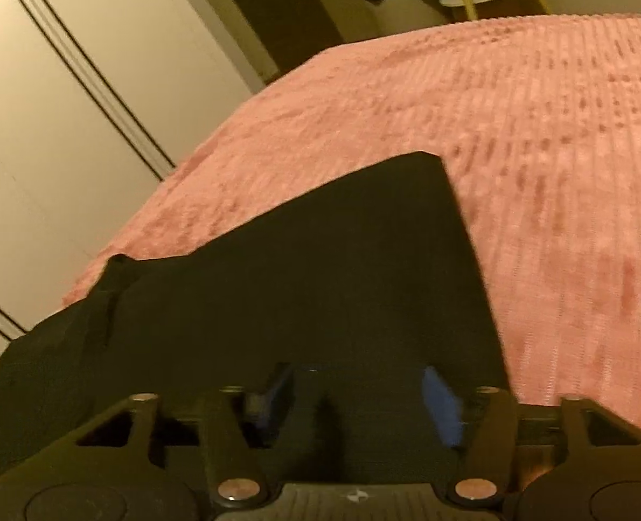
Camera-to-surface at (316, 351) range in inches? 6.8 inches
Depth reading at the surface at (342, 413) in inches? 5.7 inches
What is the distance between the camera and the surface at (495, 165) in inches? 9.3 inches
Depth estimate for the surface at (393, 123), please. Measure in inches. 13.4 inches
distance from camera to the surface at (528, 221) in inches? 7.6 inches
At what distance from the camera does the surface at (183, 185) appear in inches? 21.1 inches
Estimate depth: the surface at (538, 94). Measure in inches. 10.2 inches
